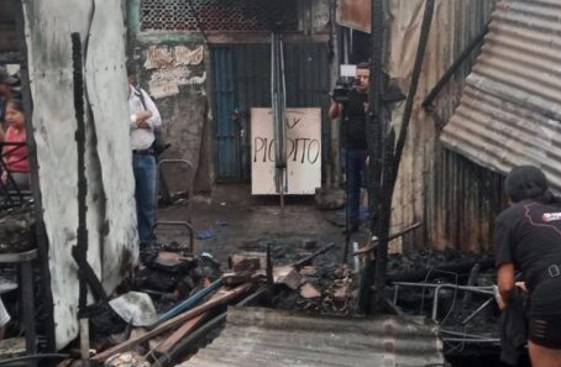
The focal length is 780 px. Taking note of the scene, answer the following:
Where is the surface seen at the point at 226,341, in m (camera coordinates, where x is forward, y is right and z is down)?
(5.35, -0.36, 1.08)

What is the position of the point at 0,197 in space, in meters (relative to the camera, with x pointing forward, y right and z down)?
(7.07, -2.42, 0.12)

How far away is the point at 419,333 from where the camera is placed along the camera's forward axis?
16.3ft

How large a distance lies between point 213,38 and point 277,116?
1.65 m

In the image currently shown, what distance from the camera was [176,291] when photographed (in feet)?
24.3

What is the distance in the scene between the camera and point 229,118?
12868 millimetres

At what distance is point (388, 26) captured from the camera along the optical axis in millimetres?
6611

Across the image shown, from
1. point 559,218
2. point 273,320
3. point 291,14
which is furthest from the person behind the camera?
point 291,14

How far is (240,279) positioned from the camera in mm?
6561

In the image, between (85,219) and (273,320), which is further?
(85,219)

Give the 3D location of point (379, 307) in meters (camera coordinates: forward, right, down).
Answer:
(5.63, 0.73, 0.91)

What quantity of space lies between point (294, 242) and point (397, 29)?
13.4 feet

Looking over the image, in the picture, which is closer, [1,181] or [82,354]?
[82,354]

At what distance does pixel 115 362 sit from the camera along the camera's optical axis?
5.75 meters

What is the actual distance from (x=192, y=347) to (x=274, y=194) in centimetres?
683

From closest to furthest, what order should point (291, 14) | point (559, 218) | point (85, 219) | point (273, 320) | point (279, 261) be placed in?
1. point (559, 218)
2. point (273, 320)
3. point (85, 219)
4. point (279, 261)
5. point (291, 14)

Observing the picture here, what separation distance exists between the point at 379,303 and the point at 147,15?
8507 mm

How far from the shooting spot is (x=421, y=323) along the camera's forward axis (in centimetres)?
501

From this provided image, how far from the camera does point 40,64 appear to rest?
5.59m

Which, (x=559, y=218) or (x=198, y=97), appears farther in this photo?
(x=198, y=97)

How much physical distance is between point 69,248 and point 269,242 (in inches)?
161

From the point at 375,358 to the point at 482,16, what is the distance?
3094 millimetres

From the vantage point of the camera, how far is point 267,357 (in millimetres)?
5029
